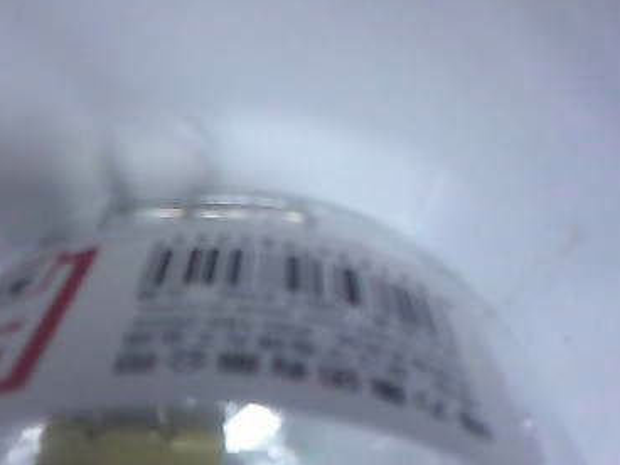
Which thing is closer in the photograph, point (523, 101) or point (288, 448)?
point (288, 448)

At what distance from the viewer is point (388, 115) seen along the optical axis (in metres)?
0.098

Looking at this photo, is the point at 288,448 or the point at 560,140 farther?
the point at 560,140

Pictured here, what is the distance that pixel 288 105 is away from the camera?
97 millimetres

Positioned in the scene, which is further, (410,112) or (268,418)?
(410,112)

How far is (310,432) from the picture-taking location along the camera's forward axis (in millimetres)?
76

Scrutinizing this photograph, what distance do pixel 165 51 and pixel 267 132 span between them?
0.016 meters

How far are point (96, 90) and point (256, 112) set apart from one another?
0.020 metres

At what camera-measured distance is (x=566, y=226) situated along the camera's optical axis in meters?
0.105

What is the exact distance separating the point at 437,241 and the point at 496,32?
0.094 feet

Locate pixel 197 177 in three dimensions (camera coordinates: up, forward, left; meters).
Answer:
(0.007, 0.101, 0.015)

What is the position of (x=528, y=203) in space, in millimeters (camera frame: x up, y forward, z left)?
(4, 104, -29)

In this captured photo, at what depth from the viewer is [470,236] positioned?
0.105 meters

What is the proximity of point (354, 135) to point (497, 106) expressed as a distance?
1.9 centimetres

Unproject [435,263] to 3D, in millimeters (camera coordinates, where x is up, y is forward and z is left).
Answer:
(-4, 107, -18)

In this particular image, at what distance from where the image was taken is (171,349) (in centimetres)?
8.0

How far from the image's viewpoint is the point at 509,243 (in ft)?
0.348

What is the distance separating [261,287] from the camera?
0.088 metres

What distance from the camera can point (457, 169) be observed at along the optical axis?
101 millimetres

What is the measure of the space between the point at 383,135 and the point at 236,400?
1.62 inches
